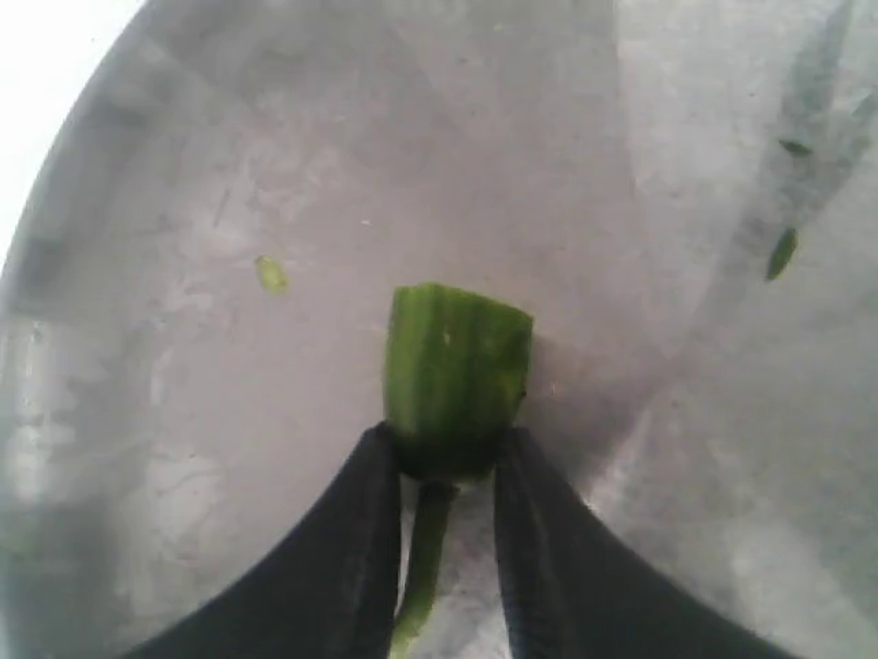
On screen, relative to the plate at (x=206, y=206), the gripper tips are lower.
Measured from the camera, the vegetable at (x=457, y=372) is 114mm away.
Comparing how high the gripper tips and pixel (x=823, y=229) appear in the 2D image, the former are lower.
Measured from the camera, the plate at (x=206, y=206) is 147mm away.
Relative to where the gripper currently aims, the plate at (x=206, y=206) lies 52mm left and 39mm up.
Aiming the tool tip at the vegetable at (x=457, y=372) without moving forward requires 2mm right and 20mm up.
